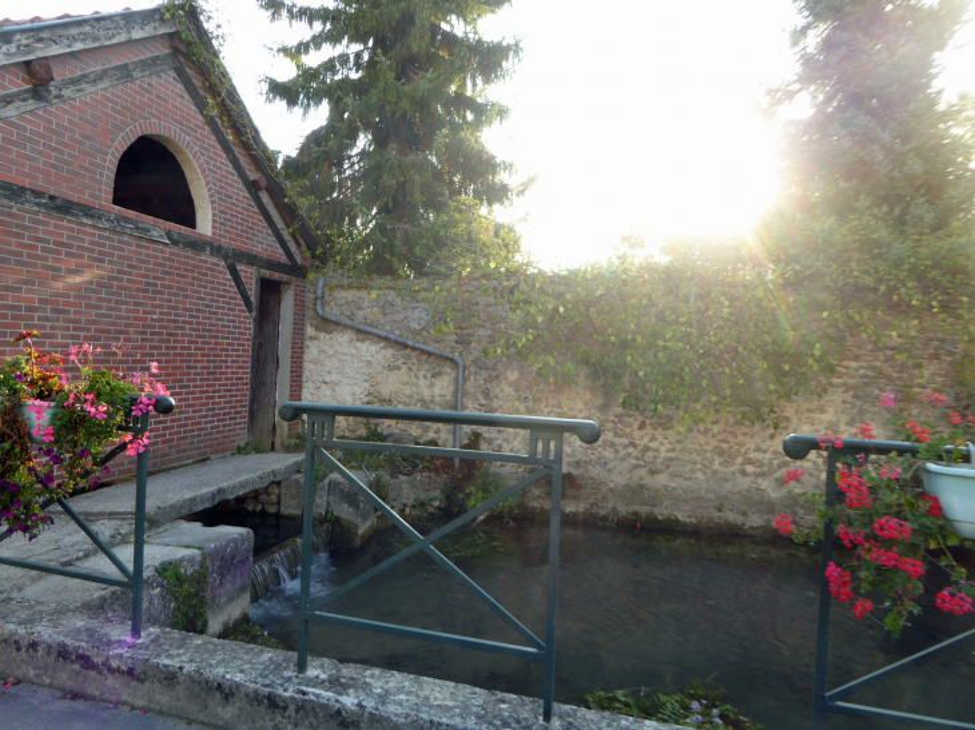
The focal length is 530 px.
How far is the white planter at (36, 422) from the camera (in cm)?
202.7
